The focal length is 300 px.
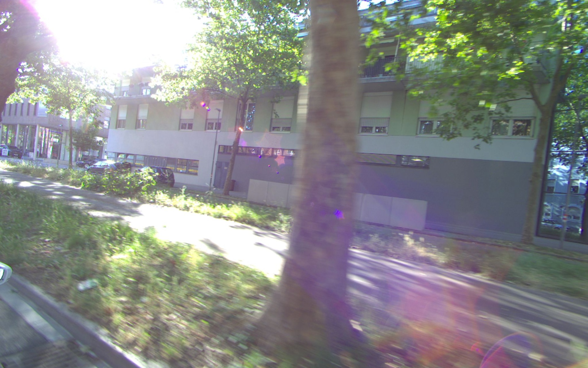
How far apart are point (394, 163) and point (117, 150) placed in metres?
32.3

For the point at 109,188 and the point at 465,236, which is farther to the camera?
the point at 465,236

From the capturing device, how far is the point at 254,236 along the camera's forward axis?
22.0ft

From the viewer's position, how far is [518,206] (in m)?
16.1

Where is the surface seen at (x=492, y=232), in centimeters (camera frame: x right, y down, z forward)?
(1029, 203, 1579)

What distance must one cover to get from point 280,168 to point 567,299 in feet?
66.7

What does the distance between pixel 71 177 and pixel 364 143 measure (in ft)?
53.4

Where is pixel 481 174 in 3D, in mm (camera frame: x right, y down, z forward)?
(10453, -929, 16977)

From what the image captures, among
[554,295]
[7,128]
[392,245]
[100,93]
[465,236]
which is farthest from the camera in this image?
[7,128]

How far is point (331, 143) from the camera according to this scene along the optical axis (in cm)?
217

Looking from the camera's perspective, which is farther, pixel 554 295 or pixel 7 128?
pixel 7 128

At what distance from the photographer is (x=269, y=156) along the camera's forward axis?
2884 cm

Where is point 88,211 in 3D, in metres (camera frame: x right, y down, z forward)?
(-4.54, 0.41, 6.62)

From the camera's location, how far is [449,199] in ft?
58.2

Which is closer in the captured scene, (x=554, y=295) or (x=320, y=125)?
(x=320, y=125)

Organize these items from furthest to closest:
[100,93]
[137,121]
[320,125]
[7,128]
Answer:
1. [7,128]
2. [137,121]
3. [100,93]
4. [320,125]

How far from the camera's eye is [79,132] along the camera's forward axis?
4725cm

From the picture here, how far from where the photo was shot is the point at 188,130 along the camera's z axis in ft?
98.3

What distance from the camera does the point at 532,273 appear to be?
5.82 m

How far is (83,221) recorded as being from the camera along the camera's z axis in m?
6.08

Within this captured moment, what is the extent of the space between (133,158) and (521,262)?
3655 centimetres

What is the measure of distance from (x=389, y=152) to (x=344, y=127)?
60.6 feet

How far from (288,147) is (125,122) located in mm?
23083
